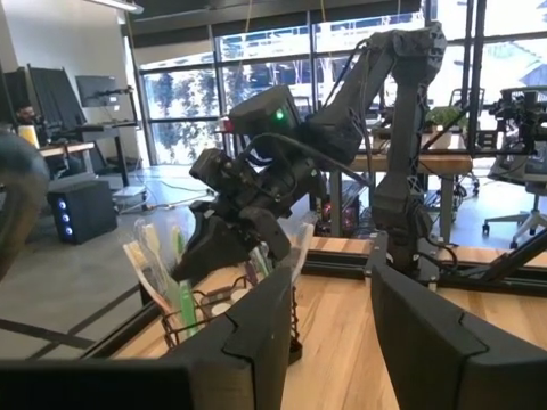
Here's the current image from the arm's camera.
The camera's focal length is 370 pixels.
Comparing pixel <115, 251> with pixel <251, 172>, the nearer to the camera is pixel <251, 172>.
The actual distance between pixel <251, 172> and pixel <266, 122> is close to 0.057 meters.
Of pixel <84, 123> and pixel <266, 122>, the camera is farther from pixel <84, 123>.
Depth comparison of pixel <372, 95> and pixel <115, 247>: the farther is pixel <115, 247>.
